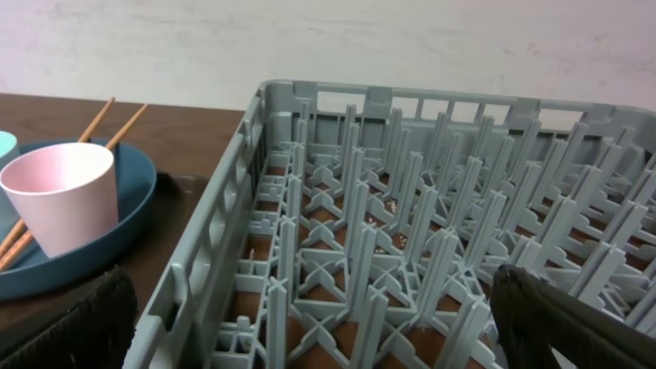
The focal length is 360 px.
(1) Is the dark blue plate at (36,274) within a 0.1 m straight-line reach from the fingertips of the gripper?
A: No B: Yes
Solution: A
(2) Choose left or right: which side of the pale pink cup is the hand on in the photo?
A: right B: left
Solution: A
(3) Moving the dark blue plate at (36,274) toward the pale pink cup: up or down, as seen in the picture?
A: up B: down
Solution: A
(4) Would 0.3 m of travel straight ahead put the fingertips short of the pale pink cup?
A: Yes B: No
Solution: B
